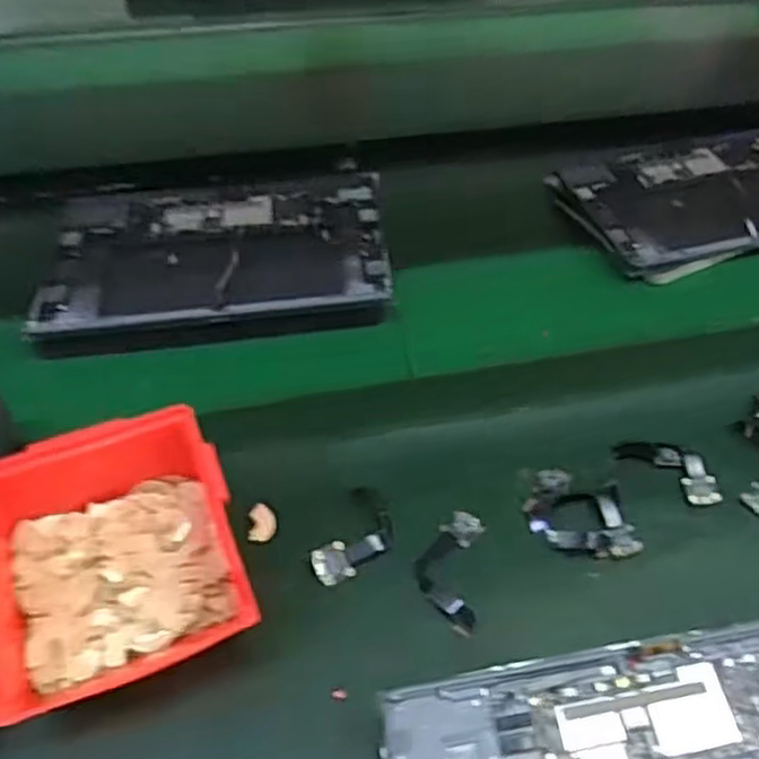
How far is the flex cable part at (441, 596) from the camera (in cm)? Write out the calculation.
Edge pixels: (464, 510), (454, 630)
Real span ≈ 7.0 cm
Span in pixels = √((464 - 454)² + (630 - 510)²) = 120 px
Focal length ≈ 770 px
Distance = focal length · real span / span in pixels = 770 · 7.0 / 120 = 44.9 cm
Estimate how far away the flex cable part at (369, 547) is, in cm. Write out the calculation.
Edge pixels: (379, 493), (320, 583)
Real span ≈ 6.4 cm
Span in pixels = √((379 - 320)² + (583 - 493)²) = 108 px
Distance = focal length · real span / span in pixels = 770 · 6.4 / 108 = 45.6 cm
